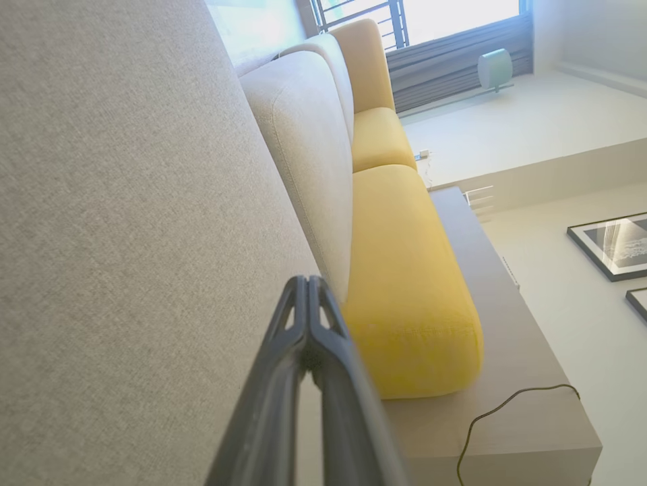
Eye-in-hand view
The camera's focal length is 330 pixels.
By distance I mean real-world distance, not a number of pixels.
The vector from point 473,30 to point 526,330 has a length of 3319 mm.
The vector from point 46,385 to point 524,234 has a length of 2098 mm.
The vector from point 109,422 to point 268,244 has a length of 216 mm.
Along the camera's viewing axis, point 27,175 is 129 mm out.
